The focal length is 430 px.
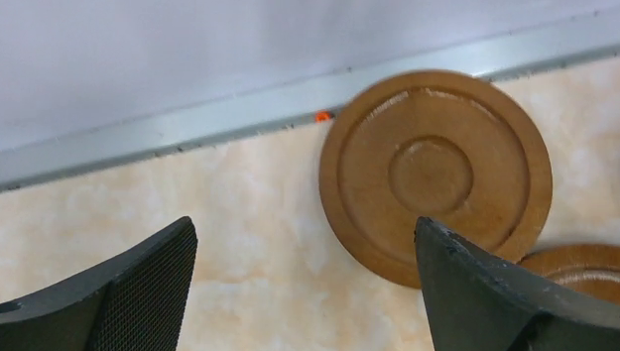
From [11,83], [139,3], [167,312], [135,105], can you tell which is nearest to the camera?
[167,312]

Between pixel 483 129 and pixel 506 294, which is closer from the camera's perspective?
pixel 506 294

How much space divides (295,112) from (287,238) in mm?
68

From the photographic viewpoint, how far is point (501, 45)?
0.226 meters

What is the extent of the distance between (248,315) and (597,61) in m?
0.220

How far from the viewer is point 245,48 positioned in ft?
0.661

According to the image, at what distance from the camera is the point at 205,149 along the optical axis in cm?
23.6

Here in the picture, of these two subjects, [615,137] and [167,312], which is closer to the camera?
[167,312]

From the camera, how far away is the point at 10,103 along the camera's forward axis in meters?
0.207

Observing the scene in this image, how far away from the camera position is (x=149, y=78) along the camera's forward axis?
20.9 cm

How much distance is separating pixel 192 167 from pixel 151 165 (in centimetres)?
2.5

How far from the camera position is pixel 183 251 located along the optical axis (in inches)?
5.14

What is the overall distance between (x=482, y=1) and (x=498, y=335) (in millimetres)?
167

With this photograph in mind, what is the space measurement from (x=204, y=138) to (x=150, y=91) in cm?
3.8

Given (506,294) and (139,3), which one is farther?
(139,3)

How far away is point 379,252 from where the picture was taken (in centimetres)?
20.6

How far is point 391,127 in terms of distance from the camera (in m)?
0.218

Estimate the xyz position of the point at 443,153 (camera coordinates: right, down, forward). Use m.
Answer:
(0.067, -0.011, 0.214)

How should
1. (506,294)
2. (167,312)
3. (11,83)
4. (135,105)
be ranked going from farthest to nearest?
(135,105), (11,83), (167,312), (506,294)

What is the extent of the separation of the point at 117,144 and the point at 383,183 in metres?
0.150

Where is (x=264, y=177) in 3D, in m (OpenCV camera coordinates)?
(-0.024, 0.001, 0.228)

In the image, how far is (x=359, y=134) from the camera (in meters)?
0.220

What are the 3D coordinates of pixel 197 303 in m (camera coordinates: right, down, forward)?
(-0.057, 0.065, 0.217)
